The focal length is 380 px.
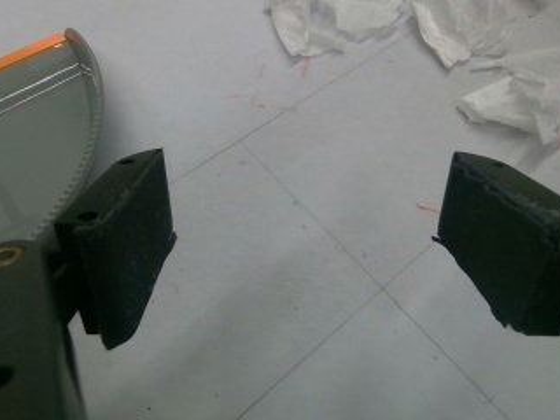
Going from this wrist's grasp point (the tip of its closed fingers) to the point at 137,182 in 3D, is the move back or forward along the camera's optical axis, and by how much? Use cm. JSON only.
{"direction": "back", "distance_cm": 2.1}

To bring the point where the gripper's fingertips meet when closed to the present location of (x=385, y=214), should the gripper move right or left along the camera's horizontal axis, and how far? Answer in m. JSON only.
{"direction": "right", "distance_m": 0.040}

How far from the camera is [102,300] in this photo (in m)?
0.076

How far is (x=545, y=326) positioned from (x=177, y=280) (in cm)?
12.0

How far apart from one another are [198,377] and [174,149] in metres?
0.102

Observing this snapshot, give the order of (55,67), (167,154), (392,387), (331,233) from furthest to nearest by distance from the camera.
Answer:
(55,67)
(167,154)
(331,233)
(392,387)

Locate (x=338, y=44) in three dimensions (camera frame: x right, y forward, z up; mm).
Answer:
(33, 211, 92)

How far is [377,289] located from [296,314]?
0.108ft

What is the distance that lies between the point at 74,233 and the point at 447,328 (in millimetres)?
128

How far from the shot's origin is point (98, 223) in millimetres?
72

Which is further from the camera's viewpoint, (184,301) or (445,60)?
(445,60)

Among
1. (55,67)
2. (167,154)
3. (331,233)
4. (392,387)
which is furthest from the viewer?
(55,67)

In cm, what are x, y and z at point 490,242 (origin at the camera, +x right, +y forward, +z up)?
(4.8, 8.6, -0.7)

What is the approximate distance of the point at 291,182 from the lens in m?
0.171

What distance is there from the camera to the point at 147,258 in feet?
0.297

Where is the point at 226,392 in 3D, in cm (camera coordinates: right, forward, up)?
(-1.9, 13.2, -6.4)

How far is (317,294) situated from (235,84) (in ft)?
0.387

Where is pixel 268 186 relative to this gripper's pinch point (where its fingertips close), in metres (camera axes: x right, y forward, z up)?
(-0.011, 0.063, 0.006)

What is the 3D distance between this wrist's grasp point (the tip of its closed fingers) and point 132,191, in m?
0.045

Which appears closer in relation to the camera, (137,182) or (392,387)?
(137,182)

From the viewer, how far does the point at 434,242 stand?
6.14 inches

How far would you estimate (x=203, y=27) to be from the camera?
22.1 centimetres

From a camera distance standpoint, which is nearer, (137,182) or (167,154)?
(137,182)

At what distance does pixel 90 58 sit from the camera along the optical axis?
0.181 m

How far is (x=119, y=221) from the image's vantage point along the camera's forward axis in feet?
0.253

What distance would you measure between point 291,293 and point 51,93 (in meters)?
0.160

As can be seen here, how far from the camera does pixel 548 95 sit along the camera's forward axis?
0.181 m
